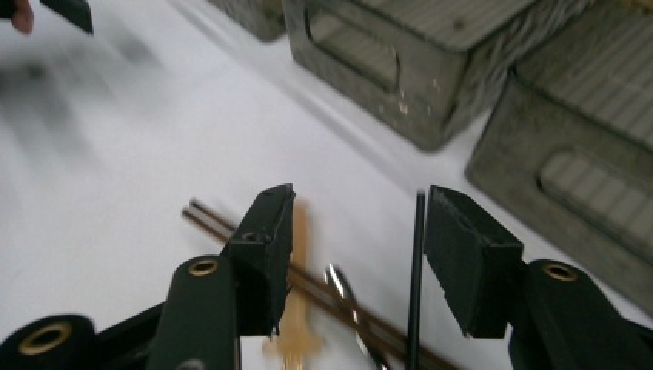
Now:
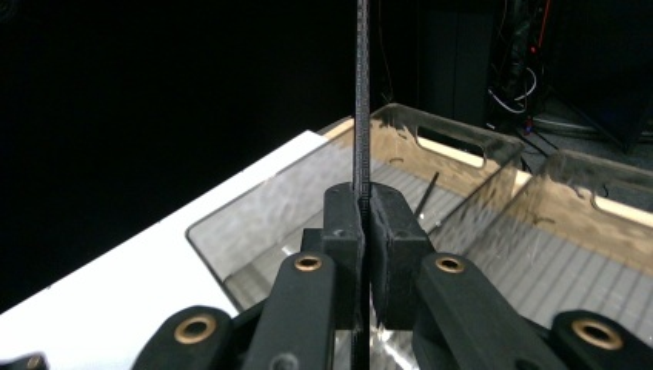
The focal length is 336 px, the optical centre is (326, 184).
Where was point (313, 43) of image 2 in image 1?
out of view
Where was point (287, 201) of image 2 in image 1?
out of view
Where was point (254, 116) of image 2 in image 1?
out of view
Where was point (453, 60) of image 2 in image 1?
out of view
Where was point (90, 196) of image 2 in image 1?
out of view
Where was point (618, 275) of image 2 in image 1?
out of view
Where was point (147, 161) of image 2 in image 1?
out of view
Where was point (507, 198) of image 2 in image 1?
out of view
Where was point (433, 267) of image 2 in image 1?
on the gripper
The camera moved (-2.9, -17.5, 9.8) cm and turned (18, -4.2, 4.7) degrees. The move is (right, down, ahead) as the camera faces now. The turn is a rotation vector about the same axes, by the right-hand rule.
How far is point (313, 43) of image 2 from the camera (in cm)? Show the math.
Match in image 1: out of view, so can't triangulate
Estimated depth: about 121.2 cm
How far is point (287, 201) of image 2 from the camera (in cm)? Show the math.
Match in image 1: out of view, so can't triangulate
Estimated depth: about 34.1 cm
